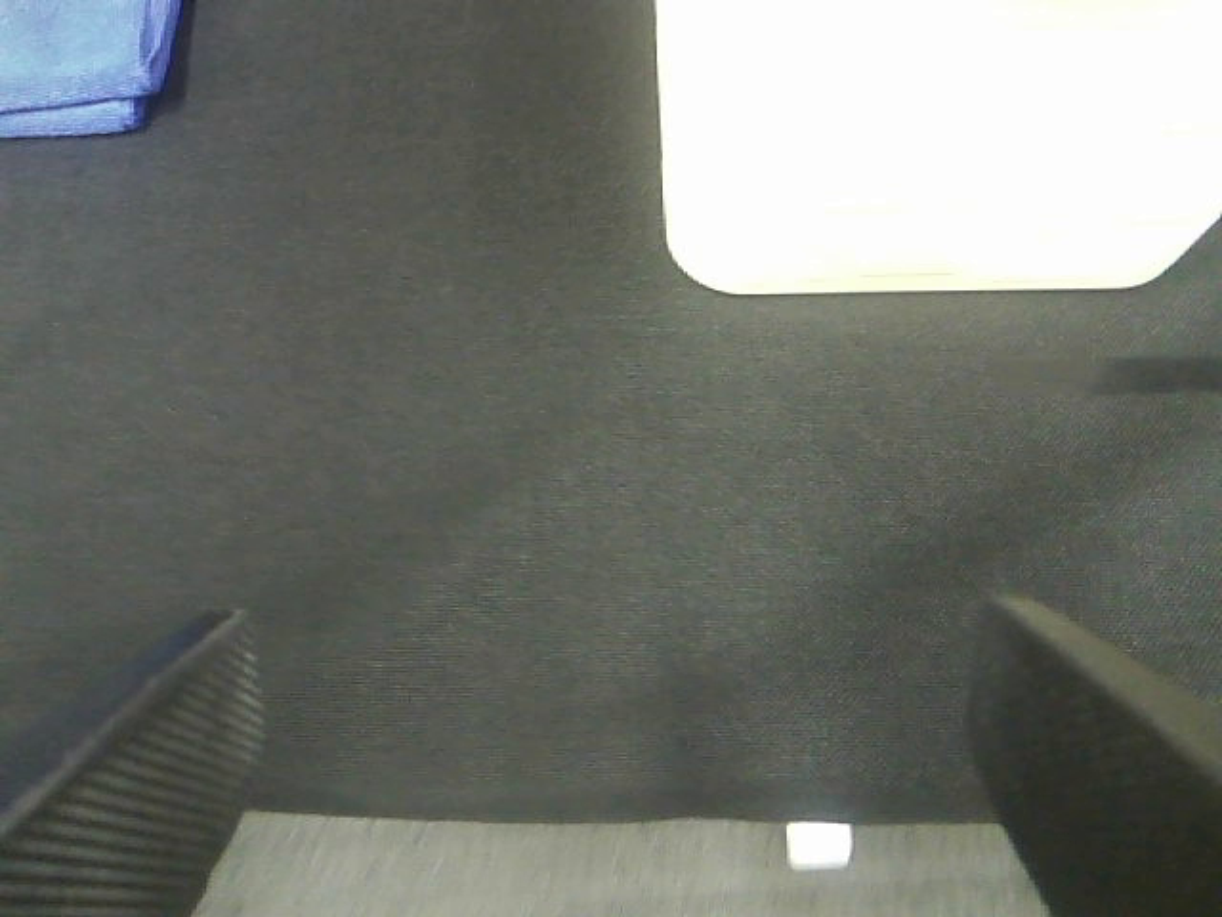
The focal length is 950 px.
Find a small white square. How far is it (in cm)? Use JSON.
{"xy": [820, 841], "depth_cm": 29.9}
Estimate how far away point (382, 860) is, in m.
0.30
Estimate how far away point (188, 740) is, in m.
0.09
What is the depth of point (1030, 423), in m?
0.36
